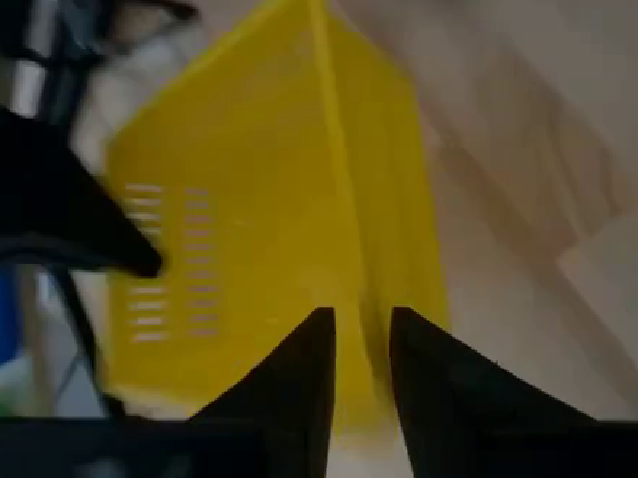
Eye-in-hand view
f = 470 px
Prompt: Say how far the wooden desk near (586,146) is from the yellow basket near (236,217).
Response: around 0.159 metres

Prompt: What is the depth value of the wooden desk near (586,146)?
Response: around 0.192 metres

Prompt: The spot at pixel (255,304) to the spot at pixel (41,231), how far?
Response: around 0.093 metres

Prompt: between the spot at pixel (391,132) and the yellow basket near (236,217) which is further from camera
Response: the yellow basket near (236,217)

Prompt: So how far away from us is the spot at pixel (255,304) in this picture?
Response: around 0.223 metres

Prompt: How far from the camera would you say the spot at pixel (518,211) is?
Response: around 0.215 metres

Prompt: i need the depth for the spot at pixel (205,308)
Response: around 0.222 metres

Prompt: Does the gap between the lens and the spot at pixel (478,269) exceed 0.5 metres?
Response: no

